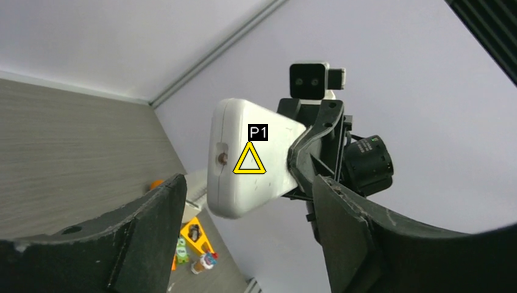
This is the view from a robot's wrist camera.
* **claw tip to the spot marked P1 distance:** 3.1 centimeters
